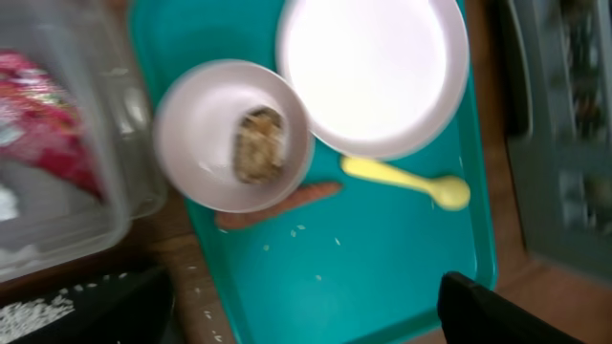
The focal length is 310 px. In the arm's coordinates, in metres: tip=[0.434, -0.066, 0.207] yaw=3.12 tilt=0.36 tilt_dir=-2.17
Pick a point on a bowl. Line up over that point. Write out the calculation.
Bowl: at (226, 89)
Going straight down, the gripper lands at: (263, 178)
Offset right in the image ≈ -0.030 m
Offset up in the image ≈ 0.076 m
Image right, in the arm's axes = (cos(yaw), sin(yaw)) = (cos(3.12), sin(3.12)) = (-1.000, 0.022)
Image up, in the arm's axes = (-sin(yaw), cos(yaw)) = (-0.022, -1.000)
Move = offset right × image right + offset up × image up = -0.030 × (-1.000, 0.022) + 0.076 × (-0.022, -1.000) = (0.028, -0.077) m
New position = tip + move = (0.434, -0.066) + (0.028, -0.077) = (0.462, -0.143) m
Length of the move = √(0.028² + (-0.077)²) = 0.082 m
Lined up to begin with (within 0.02 m)? 0.082 ≥ 0.02, so no
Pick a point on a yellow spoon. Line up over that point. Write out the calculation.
Yellow spoon: at (447, 189)
Going straight down, the gripper lands at: (263, 178)
Offset right in the image ≈ 0.197 m
Offset up in the image ≈ -0.021 m
Image right, in the arm's axes = (cos(yaw), sin(yaw)) = (cos(3.12), sin(3.12)) = (-1.000, 0.022)
Image up, in the arm's axes = (-sin(yaw), cos(yaw)) = (-0.022, -1.000)
Move = offset right × image right + offset up × image up = 0.197 × (-1.000, 0.022) + (-0.021) × (-0.022, -1.000) = (-0.197, 0.025) m
New position = tip + move = (0.434, -0.066) + (-0.197, 0.025) = (0.237, -0.041) m
Length of the move = √((-0.197)² + 0.025²) = 0.199 m
Lined up to begin with (within 0.02 m)? 0.199 ≥ 0.02, so no
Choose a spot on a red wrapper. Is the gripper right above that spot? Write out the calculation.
Red wrapper: at (41, 130)
Going straight down, the gripper lands at: (263, 178)
Offset right in the image ≈ -0.172 m
Offset up in the image ≈ 0.041 m
Image right, in the arm's axes = (cos(yaw), sin(yaw)) = (cos(3.12), sin(3.12)) = (-1.000, 0.022)
Image up, in the arm's axes = (-sin(yaw), cos(yaw)) = (-0.022, -1.000)
Move = offset right × image right + offset up × image up = -0.172 × (-1.000, 0.022) + 0.041 × (-0.022, -1.000) = (0.171, -0.045) m
New position = tip + move = (0.434, -0.066) + (0.171, -0.045) = (0.605, -0.111) m
Length of the move = √(0.171² + (-0.045)²) = 0.177 m
Lined up (within 0.02 m)? 0.177 ≥ 0.02, so no
